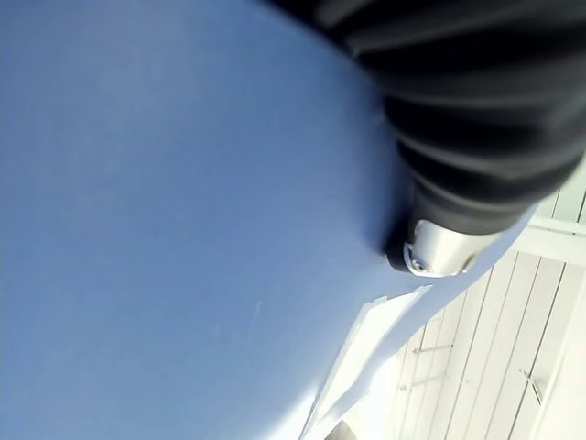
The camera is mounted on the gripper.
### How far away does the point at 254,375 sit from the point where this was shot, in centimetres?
10.6 cm

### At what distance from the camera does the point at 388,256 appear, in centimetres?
10.6 cm

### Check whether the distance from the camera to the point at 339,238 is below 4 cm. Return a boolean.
false

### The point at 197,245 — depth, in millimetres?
67 mm

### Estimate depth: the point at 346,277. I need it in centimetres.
10.1 cm

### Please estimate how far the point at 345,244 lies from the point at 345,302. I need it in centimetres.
3.0 cm

